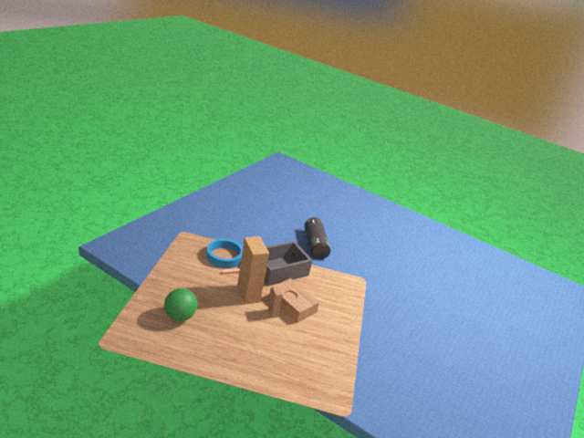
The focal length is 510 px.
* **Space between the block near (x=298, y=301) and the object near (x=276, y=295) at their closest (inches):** 0.4
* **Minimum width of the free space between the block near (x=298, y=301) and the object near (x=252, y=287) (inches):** 1.0
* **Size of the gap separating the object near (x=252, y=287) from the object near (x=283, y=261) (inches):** 1.3
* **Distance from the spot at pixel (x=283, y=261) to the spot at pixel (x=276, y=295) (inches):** 8.4
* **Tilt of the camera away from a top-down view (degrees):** 59
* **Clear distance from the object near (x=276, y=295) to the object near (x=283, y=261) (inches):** 3.0
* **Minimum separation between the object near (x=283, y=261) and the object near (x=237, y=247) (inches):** 0.9
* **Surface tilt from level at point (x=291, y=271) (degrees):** 90
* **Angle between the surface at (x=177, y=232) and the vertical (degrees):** 89
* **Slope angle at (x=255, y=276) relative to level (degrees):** 90
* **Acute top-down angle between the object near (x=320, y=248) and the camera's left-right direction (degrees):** 83
